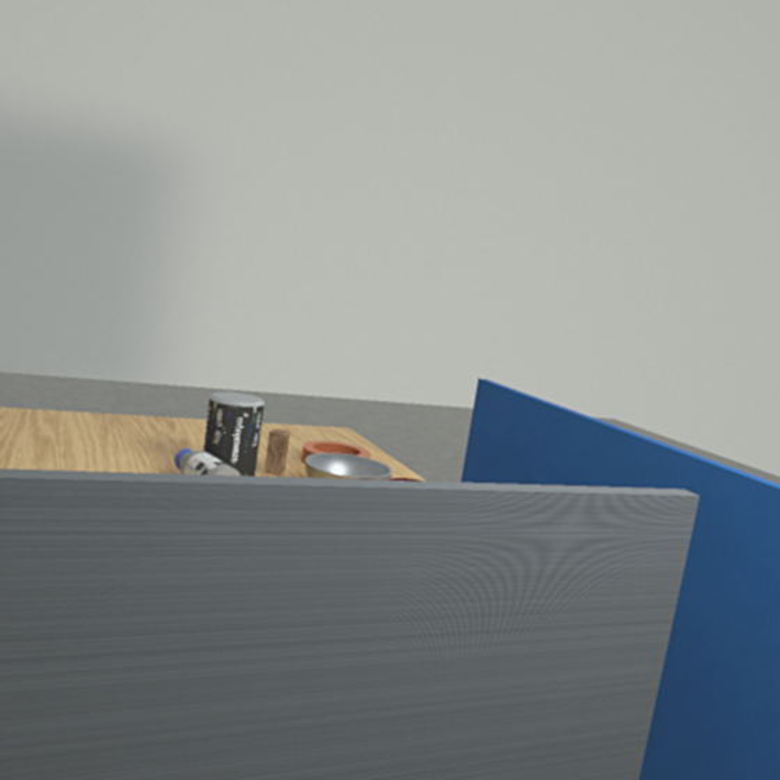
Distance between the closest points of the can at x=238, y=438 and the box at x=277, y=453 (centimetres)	2.1 cm
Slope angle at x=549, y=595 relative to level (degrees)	90 degrees
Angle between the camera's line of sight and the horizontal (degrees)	8 degrees
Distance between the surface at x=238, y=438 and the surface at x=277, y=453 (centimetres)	8.8 cm
